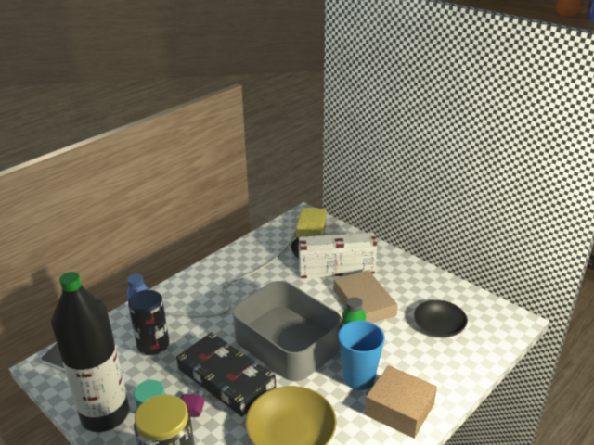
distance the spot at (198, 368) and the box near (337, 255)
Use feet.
1.4
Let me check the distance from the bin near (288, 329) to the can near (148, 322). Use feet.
0.9
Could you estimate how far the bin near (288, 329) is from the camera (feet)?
4.4
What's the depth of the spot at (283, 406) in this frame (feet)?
3.8
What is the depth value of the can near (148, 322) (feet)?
4.0
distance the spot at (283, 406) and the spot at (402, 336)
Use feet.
1.0
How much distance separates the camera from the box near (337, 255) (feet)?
4.8
